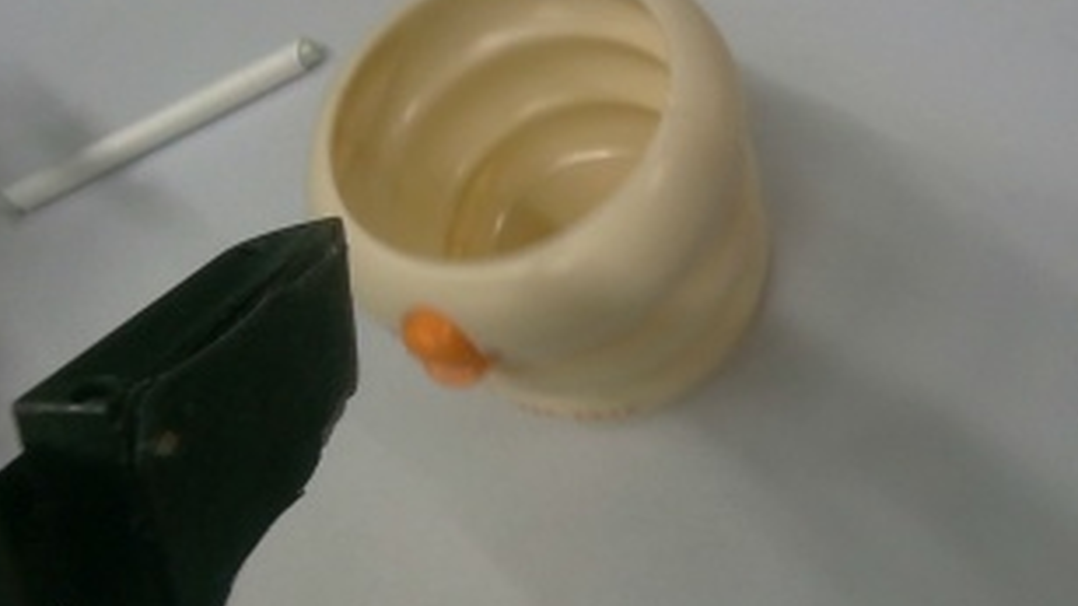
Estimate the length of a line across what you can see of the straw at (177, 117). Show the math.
Actual size: about 14.4 cm
Edges: (9, 202), (322, 45)
Size in pixels = sqrt((322 - 9)^2 + (202 - 45)^2) = 350 px
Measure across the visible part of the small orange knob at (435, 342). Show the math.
Actual size: about 1.9 cm
Edges: (405, 315), (475, 379)
Size in pixels = sqrt((475 - 405)^2 + (379 - 315)^2) = 95 px
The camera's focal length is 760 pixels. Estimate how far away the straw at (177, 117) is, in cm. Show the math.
Distance = focal length * actual size / size in pixels = 760 * 14.4 / 350 = 31.3 cm
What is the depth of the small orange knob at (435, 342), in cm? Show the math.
Distance = focal length * actual size / size in pixels = 760 * 1.9 / 95 = 15.2 cm
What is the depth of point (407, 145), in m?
0.199
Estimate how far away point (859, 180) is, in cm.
24.4
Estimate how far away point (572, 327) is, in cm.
15.0
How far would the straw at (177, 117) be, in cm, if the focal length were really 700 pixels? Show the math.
Distance = focal length * actual size / size in pixels = 700 * 14.4 / 350 = 28.8 cm
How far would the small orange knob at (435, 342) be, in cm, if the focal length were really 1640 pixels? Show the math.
Distance = focal length * actual size / size in pixels = 1640 * 1.9 / 95 = 32.8 cm
